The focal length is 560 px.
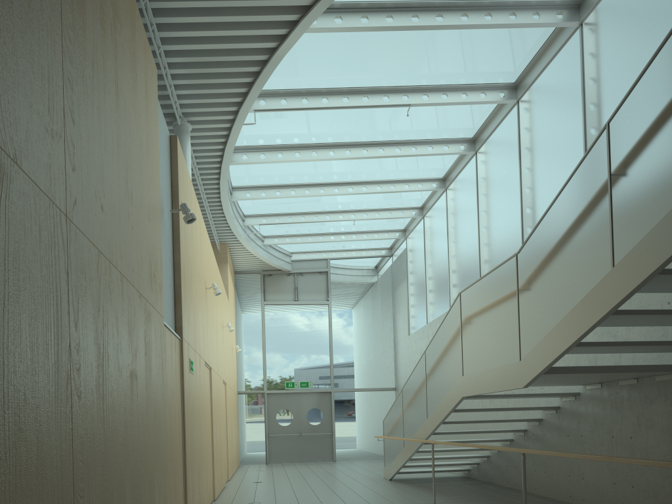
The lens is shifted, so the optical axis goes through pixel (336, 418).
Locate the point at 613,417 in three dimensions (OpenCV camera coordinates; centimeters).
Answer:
(313, -2, 629)

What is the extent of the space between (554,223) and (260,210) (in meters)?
9.52

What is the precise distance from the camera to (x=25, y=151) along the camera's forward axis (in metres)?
1.98

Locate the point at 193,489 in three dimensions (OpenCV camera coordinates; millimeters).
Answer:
(-1562, 781, 6131)

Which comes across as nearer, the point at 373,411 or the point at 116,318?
the point at 116,318

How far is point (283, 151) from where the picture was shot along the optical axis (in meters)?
9.71

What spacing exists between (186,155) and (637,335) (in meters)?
5.99

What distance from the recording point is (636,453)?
5916 millimetres

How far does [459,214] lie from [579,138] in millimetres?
4293

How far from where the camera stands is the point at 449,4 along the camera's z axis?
6.48 metres

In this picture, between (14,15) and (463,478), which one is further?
(463,478)

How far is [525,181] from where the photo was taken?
827cm

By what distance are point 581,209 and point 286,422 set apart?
1293 centimetres

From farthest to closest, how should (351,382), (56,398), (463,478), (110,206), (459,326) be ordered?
(351,382) > (463,478) > (459,326) > (110,206) > (56,398)

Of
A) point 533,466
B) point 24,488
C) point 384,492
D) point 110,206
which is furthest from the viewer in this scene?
point 384,492

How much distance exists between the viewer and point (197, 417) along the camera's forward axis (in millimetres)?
6669

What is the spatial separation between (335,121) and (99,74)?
6831 mm

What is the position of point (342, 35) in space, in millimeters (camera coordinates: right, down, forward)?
(77, -4713, 6846)

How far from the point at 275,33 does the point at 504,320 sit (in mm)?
3934

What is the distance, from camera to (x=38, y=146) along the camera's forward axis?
2.09 m

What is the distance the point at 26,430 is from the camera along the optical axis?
1.91 m

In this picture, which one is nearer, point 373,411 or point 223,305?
point 223,305

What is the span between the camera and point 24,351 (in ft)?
6.29
